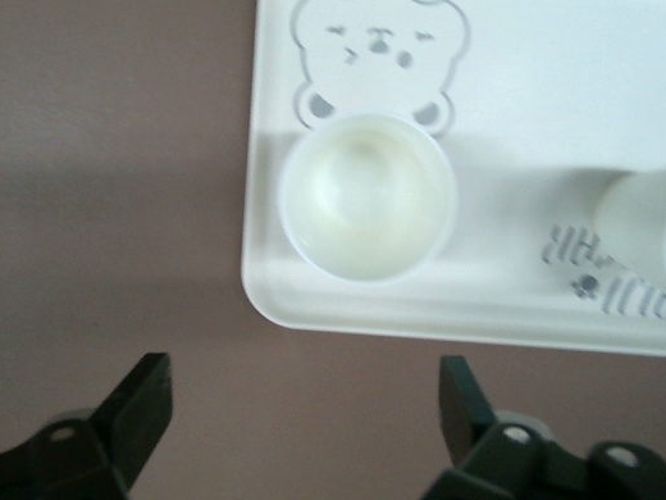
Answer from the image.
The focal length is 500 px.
Query: With col = 1 - int(2 * x / width), which index would the tray seen at (555, 76) get, column 1 or column 0?
Result: column 0
Query: Which thirds line would the tray seen at (555, 76) have to cross the centre of the frame to reach: left or right?
Result: left
